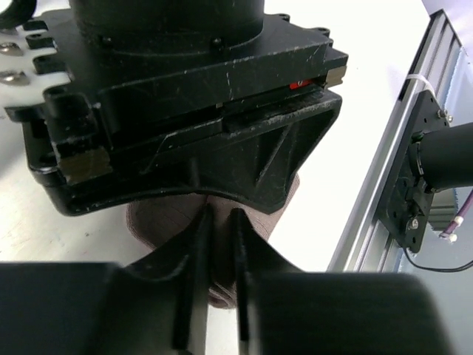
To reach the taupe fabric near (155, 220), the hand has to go left.
